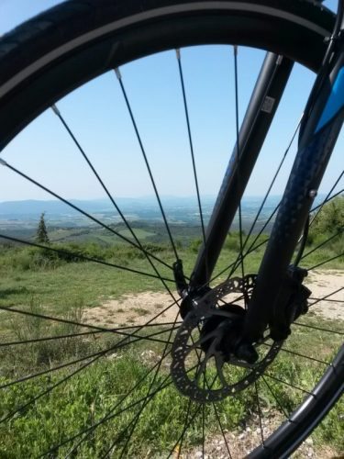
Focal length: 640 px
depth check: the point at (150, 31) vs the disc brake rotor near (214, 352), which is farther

the disc brake rotor near (214, 352)

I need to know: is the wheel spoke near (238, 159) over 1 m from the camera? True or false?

false

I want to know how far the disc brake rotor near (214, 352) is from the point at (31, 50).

roughly 0.388 m

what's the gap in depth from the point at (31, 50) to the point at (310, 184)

roughly 0.137 m

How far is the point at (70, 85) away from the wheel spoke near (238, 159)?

roughly 0.252 m

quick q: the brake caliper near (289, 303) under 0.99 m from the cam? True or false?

true

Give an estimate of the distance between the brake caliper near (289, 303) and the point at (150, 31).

roughly 0.334 m

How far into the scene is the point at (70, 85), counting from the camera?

roughly 0.573 m

